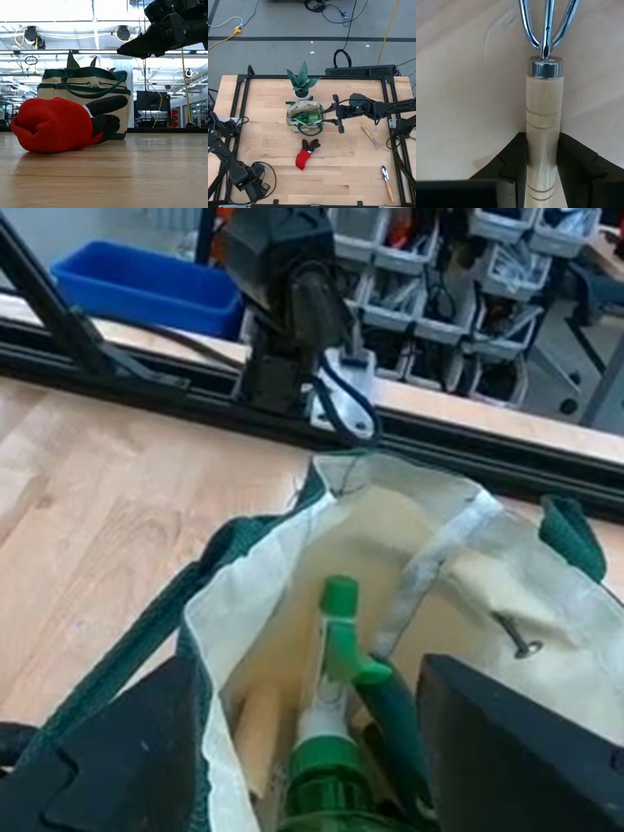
- In terms of distance from the camera, does the spot at pixel (571, 783) exceed the spot at pixel (348, 765)? (yes/no)
= no
- how much further back is the pale wooden handle located at (260, 738) compared to the spot at pixel (528, 801)
Use meters. No need to be exact. Just the number.
= 0.21
- Looking at this photo, what's the depth of the spot at pixel (84, 585) (meters)? No need to be exact. Just the number.
= 0.40
- The spot at pixel (483, 362) nearer to the lens than the green spray bottle located at (341, 805)? (yes/no)
= no
- what's the real distance the pale wooden handle located at (260, 738) to the green spray bottle located at (341, 805)
Use meters. No need to be exact. Just the number.
= 0.05
- Estimate how far from the lens the spot at pixel (375, 313) is. Use meters. No need to be exact. Just the number.
= 2.18
- Is the spot at pixel (492, 380) more than 5.6 m from where the picture was taken? (yes/no)
= no
